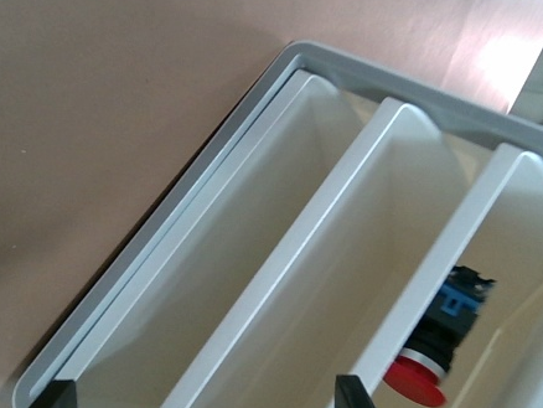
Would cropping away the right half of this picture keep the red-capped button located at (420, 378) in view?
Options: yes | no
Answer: no
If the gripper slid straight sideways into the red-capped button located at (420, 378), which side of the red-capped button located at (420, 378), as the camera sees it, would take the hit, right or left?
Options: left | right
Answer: left
